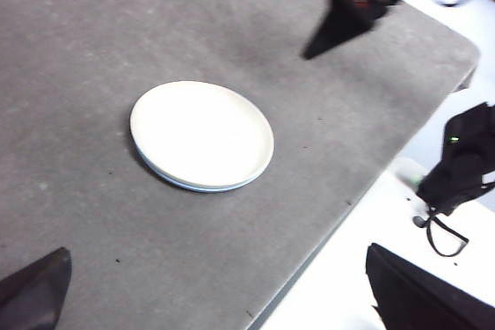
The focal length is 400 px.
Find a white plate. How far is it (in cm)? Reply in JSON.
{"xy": [199, 133], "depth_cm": 57.9}
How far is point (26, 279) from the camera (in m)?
0.100
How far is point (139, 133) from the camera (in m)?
0.545
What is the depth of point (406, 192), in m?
0.593
